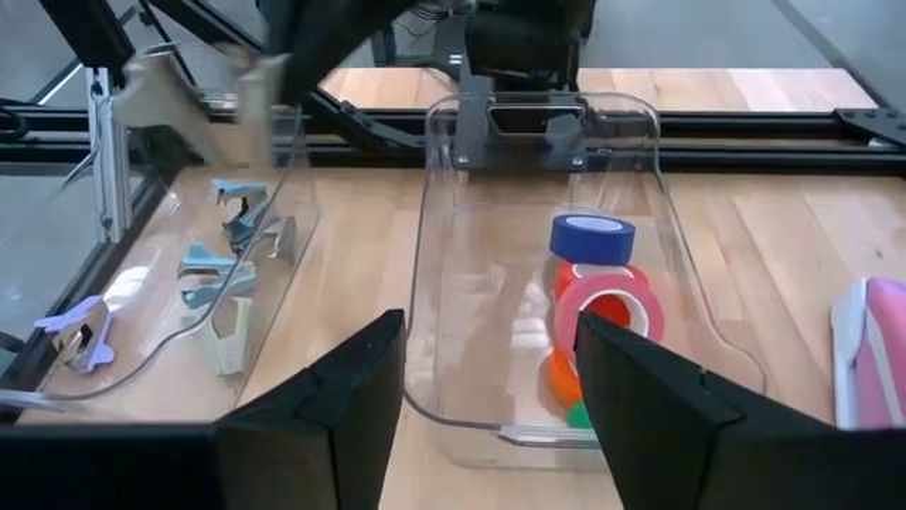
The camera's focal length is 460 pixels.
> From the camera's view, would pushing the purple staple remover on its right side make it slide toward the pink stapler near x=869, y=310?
no
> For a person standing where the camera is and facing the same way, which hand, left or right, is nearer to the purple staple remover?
left
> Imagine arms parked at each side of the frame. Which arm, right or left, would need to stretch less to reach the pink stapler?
right
